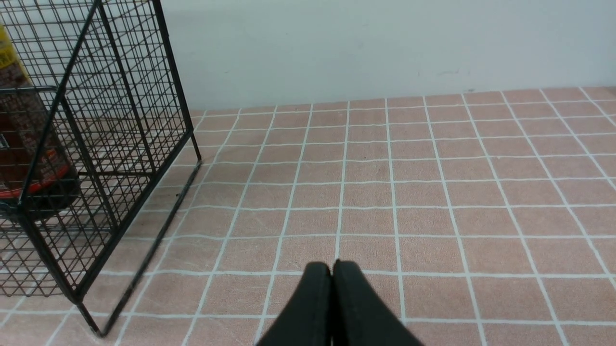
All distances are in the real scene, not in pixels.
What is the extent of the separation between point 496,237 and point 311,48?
1.072ft

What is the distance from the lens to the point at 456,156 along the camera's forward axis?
45.5cm

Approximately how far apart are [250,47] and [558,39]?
37.2 centimetres

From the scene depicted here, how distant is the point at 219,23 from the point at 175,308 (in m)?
0.361

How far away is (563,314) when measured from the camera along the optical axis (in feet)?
0.957

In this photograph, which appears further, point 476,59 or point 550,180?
point 476,59

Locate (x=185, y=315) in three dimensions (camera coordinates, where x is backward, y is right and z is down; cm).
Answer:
(-31.8, -9.6, 9.8)

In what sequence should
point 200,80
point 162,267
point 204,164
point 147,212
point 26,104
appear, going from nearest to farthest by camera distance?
point 26,104 < point 162,267 < point 147,212 < point 204,164 < point 200,80

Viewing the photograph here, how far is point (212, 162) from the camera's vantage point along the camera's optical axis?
492 mm

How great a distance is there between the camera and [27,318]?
0.328 metres

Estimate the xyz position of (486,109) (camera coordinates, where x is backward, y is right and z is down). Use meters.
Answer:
(-0.529, 0.204, -0.086)

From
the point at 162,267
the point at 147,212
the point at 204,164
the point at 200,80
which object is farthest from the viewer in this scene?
the point at 200,80

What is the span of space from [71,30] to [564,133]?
0.597 metres

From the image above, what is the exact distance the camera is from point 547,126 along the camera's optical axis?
48.7 cm

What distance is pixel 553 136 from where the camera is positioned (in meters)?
0.470

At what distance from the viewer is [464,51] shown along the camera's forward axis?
538 millimetres

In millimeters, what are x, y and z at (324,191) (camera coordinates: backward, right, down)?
(-428, 7, 10)

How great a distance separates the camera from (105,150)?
532mm

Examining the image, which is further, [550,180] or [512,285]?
[550,180]

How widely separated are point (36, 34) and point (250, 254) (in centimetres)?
42.3

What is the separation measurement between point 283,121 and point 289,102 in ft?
0.168

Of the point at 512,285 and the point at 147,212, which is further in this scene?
the point at 147,212

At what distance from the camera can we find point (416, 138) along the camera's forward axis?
49.2 centimetres
